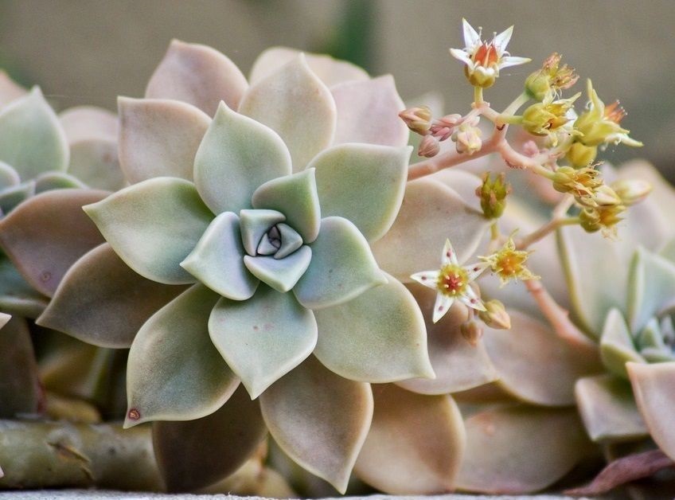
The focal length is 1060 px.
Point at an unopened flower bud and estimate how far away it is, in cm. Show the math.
Position in the image: (493, 194)
Edges: (491, 218), (495, 175)
Apparent span = √((495 − 491)² + (218 − 175)²) = 43 px
Real span ≈ 1.1 cm
Depth = focal length × real span / apparent span = 1060 × 1.1 / 43 = 27.1 cm
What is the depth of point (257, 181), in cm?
25.8
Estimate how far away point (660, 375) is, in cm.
27.1
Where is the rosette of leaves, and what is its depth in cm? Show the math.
Position in the image: (261, 271)
Edges: (213, 51), (302, 465)
Apparent span = √((302 − 213)² + (465 − 51)²) = 423 px
Real span ≈ 10.1 cm
Depth = focal length × real span / apparent span = 1060 × 10.1 / 423 = 25.3 cm
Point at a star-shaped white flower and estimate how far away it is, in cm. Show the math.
Position in the image: (452, 283)
Edges: (445, 240), (456, 299)
Apparent span = √((456 − 445)² + (299 − 240)²) = 60 px
Real span ≈ 1.4 cm
Depth = focal length × real span / apparent span = 1060 × 1.4 / 60 = 24.7 cm
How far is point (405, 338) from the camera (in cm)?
24.5
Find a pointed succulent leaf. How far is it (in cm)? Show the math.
Position in the image: (105, 299)
Edges: (38, 318), (183, 288)
Apparent span = √((183 − 38)² + (318 − 288)²) = 148 px
Real span ≈ 3.6 cm
Depth = focal length × real span / apparent span = 1060 × 3.6 / 148 = 25.8 cm
